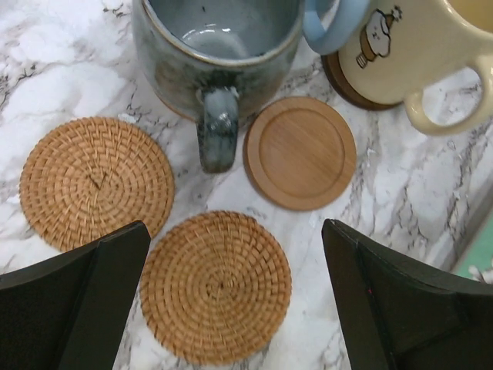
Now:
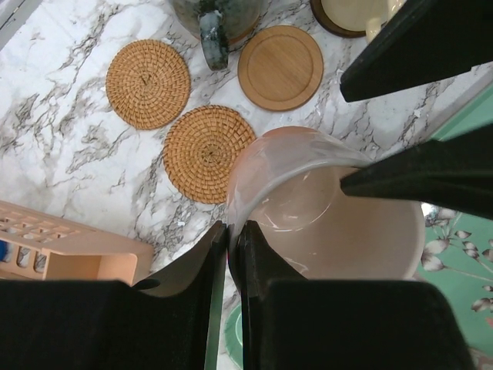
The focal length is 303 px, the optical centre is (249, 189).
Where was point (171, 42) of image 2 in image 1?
[135, 119]
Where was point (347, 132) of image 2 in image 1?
[391, 227]
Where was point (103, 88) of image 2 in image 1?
[14, 199]
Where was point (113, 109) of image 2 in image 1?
[38, 233]
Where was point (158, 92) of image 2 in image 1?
[122, 200]
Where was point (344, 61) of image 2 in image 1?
[373, 138]
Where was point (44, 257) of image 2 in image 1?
out of view
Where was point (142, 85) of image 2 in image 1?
[92, 191]
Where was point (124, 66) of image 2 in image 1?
[55, 161]
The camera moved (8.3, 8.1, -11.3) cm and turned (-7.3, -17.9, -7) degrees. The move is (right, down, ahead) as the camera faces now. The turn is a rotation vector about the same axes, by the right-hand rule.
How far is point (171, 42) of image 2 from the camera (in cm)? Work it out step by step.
Same point in image 1: (135, 119)
Lens distortion: small
Without the rotation = (135, 119) rotated by (7.3, 17.9, 7) degrees = (243, 75)
Disparity in x = 243 − 171 = 72 px
Pixels from centre = 243 − 249 = -6 px
Depth = (focal length × move right − pixels from centre × move ahead) ÷ disparity = (303 × 8.3 − (-6) × (-11.3)) ÷ 72 = (2514.9 − 67.8) ÷ 72 = 2447.1 ÷ 72 = 34.0 cm
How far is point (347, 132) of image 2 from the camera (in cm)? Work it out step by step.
Same point in image 1: (391, 227)
Lens distortion: small
Without the rotation = (391, 227) rotated by (7.3, 17.9, 7) degrees = (523, 220)
Disparity in x = 523 − 347 = 176 px
Pixels from centre = 523 − 249 = 274 px
Depth = (focal length × move right − pixels from centre × move ahead) ÷ disparity = (303 × 8.3 − 274 × (-11.3)) ÷ 176 = (2514.9 − (-3096.2)) ÷ 176 = 5611.1 ÷ 176 = 31.9 cm
